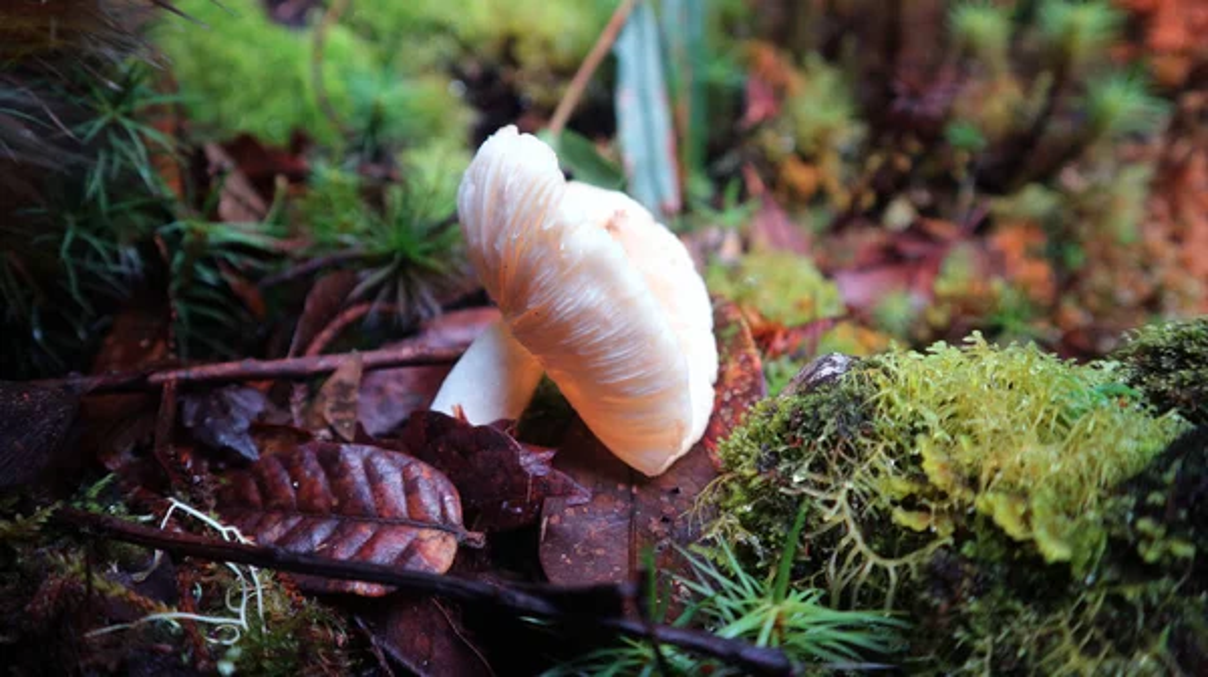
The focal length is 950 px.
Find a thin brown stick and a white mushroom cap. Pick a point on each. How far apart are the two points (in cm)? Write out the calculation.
Thin brown stick: at (262, 369), depth ≈ 19.1 cm
White mushroom cap: at (582, 309), depth ≈ 15.7 cm
Gap across the image ≈ 6.6 cm
Depth gap = 19.1 - 15.7 = 3.4 cm
Straight-line distance = √(gap across the image² + depth gap²) = √(6.6² + 3.4²) = 7.4 cm
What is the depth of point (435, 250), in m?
0.228
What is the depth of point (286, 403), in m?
0.200
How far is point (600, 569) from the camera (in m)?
0.159
